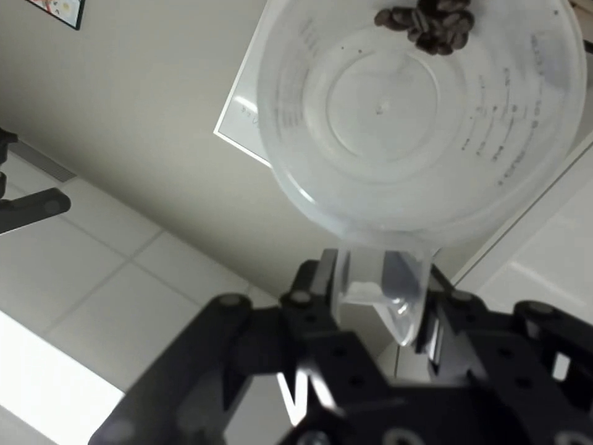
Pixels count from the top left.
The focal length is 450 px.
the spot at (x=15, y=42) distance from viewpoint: 87.5 inches
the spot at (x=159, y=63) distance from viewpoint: 83.2 inches
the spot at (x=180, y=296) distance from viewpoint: 91.8 inches
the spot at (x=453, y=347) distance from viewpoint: 4.2 inches
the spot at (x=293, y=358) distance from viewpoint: 4.6 inches
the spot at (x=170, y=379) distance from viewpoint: 3.7 inches
